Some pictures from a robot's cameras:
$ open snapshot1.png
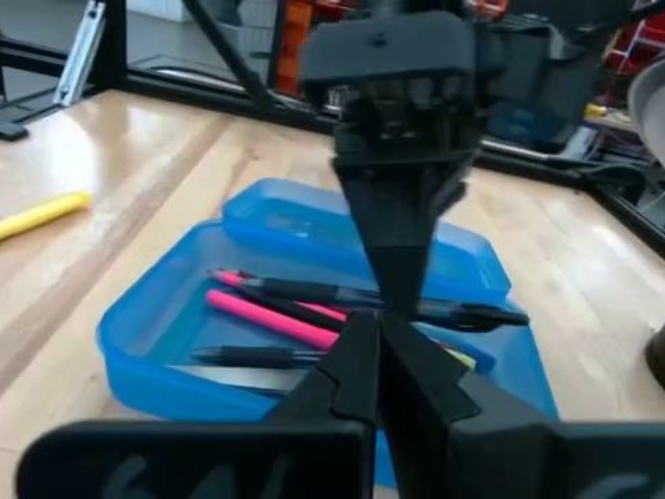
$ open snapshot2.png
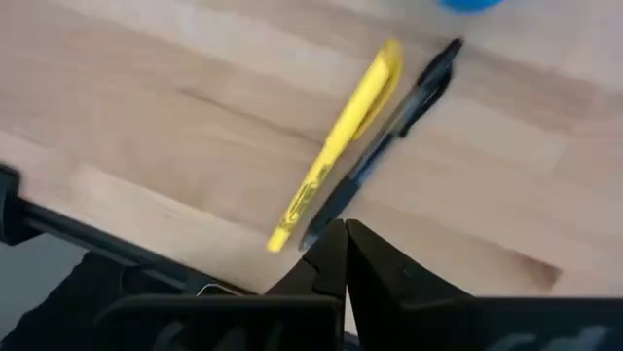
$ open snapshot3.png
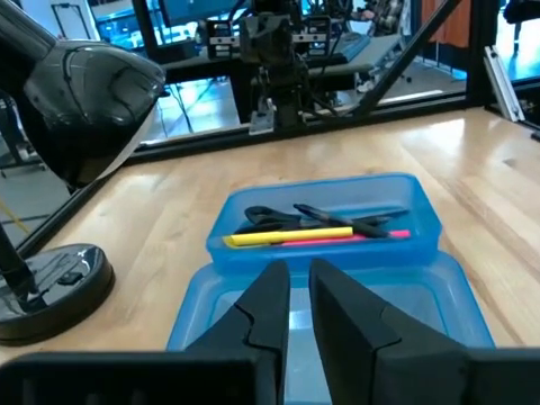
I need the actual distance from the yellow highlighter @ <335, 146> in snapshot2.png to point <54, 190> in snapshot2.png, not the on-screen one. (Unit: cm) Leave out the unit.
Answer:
19.9
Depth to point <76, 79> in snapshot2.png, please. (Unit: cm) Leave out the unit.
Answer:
19.5
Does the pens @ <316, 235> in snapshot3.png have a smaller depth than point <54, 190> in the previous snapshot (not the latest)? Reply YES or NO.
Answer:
NO.
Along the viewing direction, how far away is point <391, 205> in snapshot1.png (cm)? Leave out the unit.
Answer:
19.9
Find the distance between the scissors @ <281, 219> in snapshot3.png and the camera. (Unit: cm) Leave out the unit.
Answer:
41.3
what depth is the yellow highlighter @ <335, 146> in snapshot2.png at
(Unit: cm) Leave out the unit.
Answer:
17.2
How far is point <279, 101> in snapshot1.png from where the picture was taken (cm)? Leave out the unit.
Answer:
65.8
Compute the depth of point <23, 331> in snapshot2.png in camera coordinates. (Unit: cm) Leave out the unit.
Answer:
25.4
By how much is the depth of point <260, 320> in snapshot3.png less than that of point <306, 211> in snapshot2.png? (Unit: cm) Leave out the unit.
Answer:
12.2
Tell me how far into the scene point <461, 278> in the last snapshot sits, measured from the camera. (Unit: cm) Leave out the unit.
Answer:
28.5
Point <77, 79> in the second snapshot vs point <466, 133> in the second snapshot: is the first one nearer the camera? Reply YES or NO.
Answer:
NO.
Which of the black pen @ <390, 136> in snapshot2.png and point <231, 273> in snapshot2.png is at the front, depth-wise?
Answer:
black pen @ <390, 136> in snapshot2.png
